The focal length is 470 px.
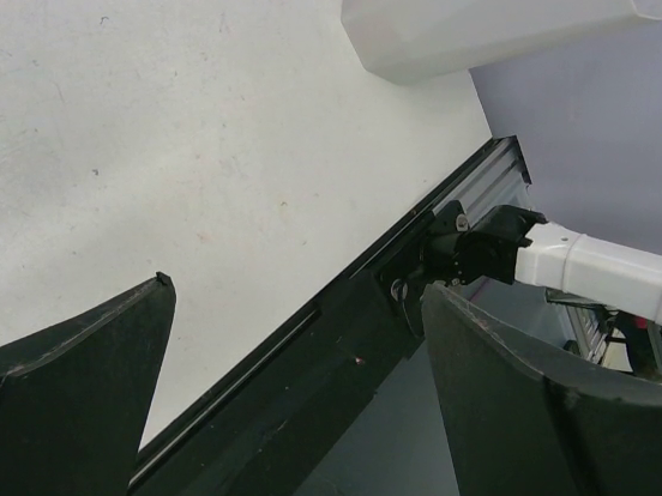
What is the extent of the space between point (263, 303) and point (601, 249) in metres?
0.346

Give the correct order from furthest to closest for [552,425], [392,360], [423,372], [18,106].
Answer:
[423,372] → [392,360] → [18,106] → [552,425]

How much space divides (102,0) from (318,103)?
9.38 inches

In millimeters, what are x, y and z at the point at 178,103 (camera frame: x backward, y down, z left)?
(-426, -133, 141)

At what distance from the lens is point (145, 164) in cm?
40.7

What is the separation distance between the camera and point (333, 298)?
1.789 ft

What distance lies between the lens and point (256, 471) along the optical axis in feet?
1.548

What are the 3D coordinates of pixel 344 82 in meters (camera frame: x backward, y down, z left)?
(-0.562, -0.199, -0.016)

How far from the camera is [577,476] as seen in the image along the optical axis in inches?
2.58

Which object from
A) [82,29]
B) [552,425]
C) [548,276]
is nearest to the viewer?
[552,425]

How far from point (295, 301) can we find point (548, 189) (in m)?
0.537

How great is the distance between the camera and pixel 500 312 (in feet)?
2.525

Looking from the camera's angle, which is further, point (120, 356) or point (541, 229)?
point (541, 229)

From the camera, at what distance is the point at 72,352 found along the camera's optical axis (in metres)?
0.087

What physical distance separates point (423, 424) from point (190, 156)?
46.3 centimetres

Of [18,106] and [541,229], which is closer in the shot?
[18,106]

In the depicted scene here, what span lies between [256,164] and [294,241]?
0.301ft

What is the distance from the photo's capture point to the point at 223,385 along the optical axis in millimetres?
455

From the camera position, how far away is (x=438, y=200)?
2.183 feet

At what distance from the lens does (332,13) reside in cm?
55.2

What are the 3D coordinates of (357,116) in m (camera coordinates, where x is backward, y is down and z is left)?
(-0.576, -0.161, -0.033)

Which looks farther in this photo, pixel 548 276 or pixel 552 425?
pixel 548 276

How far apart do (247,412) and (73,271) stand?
215 millimetres
